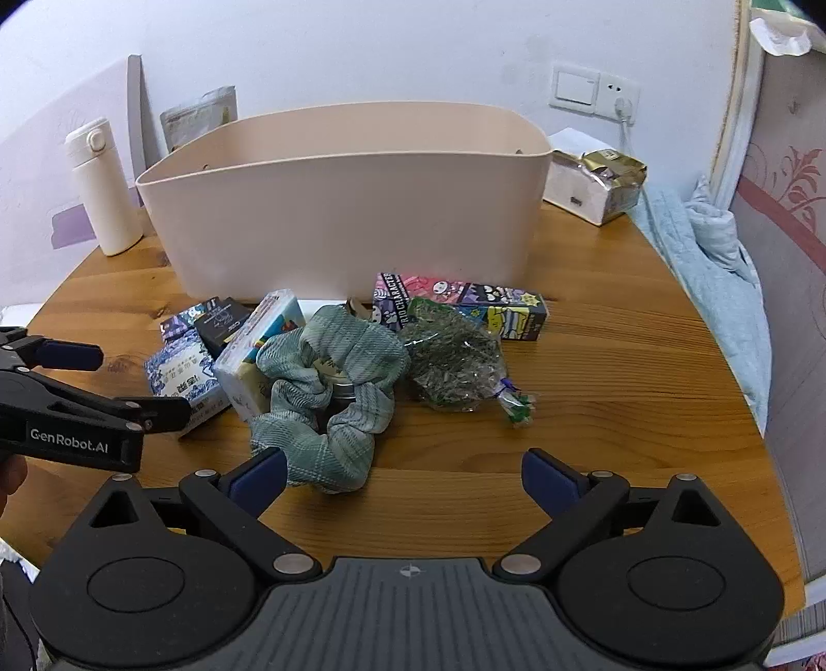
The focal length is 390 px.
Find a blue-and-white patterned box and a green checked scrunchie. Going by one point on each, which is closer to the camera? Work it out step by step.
Blue-and-white patterned box: pixel (179, 369), depth ≈ 21.2 cm
Green checked scrunchie: pixel (334, 462), depth ≈ 16.7 cm
Depths: 16.7 < 21.2
Closer: green checked scrunchie
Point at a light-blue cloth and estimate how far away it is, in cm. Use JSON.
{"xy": [724, 289], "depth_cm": 39.6}
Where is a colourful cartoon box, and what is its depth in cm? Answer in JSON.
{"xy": [511, 313], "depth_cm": 23.9}
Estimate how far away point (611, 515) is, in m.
0.073
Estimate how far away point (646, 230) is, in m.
0.477
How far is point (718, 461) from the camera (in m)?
0.181
